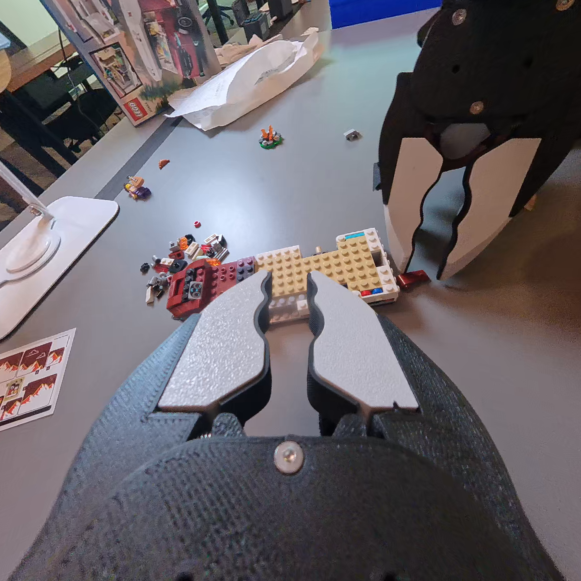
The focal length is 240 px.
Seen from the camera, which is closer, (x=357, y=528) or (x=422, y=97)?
(x=357, y=528)

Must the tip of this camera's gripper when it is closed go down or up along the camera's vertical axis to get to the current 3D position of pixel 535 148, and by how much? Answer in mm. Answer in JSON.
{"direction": "up", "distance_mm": 67}

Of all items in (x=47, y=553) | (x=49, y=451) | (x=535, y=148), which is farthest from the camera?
(x=49, y=451)

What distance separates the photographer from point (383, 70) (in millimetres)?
379

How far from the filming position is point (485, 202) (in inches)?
5.82

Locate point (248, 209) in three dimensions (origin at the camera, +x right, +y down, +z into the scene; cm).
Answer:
(-4.9, -9.5, 28.8)

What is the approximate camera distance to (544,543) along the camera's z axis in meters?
0.116

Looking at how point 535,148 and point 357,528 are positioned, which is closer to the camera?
point 357,528

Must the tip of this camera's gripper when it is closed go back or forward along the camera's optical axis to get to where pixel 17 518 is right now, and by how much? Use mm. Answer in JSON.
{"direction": "forward", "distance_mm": 31}

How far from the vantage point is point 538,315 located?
0.164m

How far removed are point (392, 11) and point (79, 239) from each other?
0.743 m

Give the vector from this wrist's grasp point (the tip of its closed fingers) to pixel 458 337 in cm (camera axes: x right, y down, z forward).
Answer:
(11.7, 4.2, 2.4)

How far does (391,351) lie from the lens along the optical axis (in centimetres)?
7.9

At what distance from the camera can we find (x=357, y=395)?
2.60 inches

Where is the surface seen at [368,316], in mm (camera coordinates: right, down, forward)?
(30, 10, 94)

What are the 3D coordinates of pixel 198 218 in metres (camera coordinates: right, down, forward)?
(-0.114, -0.089, 0.302)

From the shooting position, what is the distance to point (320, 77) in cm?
41.8

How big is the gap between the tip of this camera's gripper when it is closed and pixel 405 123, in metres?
0.117

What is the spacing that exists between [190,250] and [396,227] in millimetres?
209

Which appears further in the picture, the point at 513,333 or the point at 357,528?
the point at 513,333

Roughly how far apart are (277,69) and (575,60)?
448 mm

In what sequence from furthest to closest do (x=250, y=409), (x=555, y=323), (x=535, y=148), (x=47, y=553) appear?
1. (x=555, y=323)
2. (x=535, y=148)
3. (x=250, y=409)
4. (x=47, y=553)

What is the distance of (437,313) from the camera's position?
7.09 inches

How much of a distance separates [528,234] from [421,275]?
9.3 centimetres

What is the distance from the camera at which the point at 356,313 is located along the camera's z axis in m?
0.096

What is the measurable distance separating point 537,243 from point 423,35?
0.166m

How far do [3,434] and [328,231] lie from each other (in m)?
0.342
